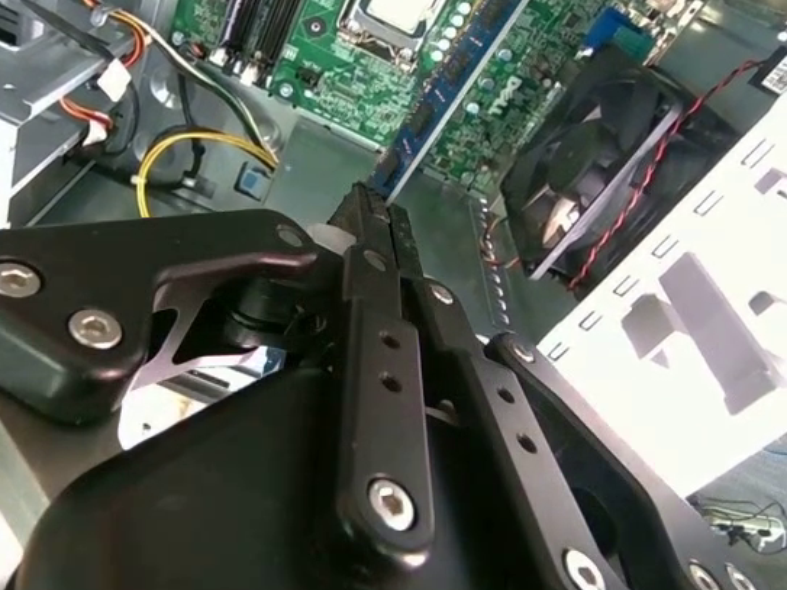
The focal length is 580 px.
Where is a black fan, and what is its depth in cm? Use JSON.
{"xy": [573, 180], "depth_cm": 25.8}
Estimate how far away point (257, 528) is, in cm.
6.5
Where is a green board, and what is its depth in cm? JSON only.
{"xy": [364, 97], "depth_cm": 36.0}
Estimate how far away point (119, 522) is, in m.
0.059
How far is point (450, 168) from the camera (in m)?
0.382
